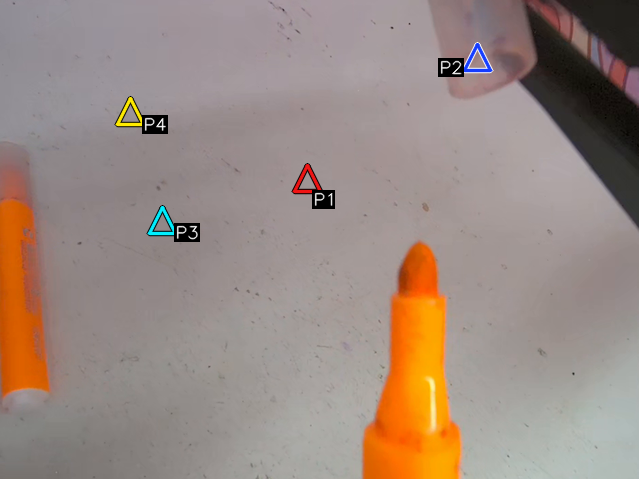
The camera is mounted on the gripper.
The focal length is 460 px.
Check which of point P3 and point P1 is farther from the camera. Point P1.
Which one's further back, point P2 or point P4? Point P4.
